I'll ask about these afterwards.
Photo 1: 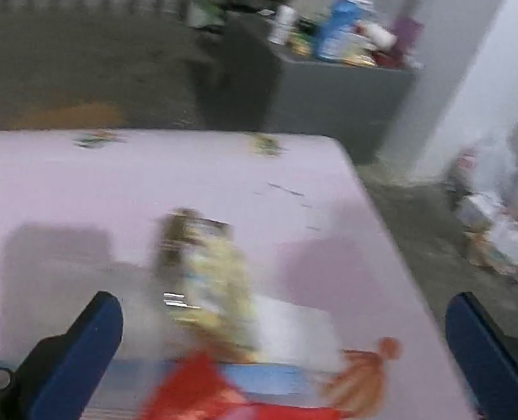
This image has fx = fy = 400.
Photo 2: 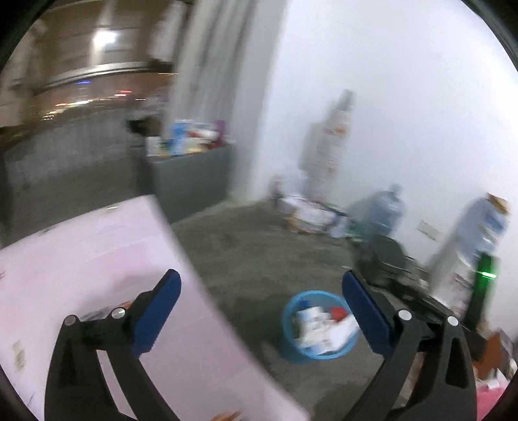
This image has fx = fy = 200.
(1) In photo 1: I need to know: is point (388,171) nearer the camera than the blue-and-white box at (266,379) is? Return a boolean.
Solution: false
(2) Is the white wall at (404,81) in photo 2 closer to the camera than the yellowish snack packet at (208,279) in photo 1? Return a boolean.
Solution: false
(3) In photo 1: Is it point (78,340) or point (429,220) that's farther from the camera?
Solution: point (429,220)
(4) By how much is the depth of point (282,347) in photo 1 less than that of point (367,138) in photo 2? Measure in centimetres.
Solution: 83.0
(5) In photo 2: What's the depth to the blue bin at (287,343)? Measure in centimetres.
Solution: 51.1
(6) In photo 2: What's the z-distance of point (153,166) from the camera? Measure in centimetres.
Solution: 81.1
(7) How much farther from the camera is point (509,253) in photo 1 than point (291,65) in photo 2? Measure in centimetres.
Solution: 19.2
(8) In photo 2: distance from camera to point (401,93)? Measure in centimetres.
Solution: 84.4
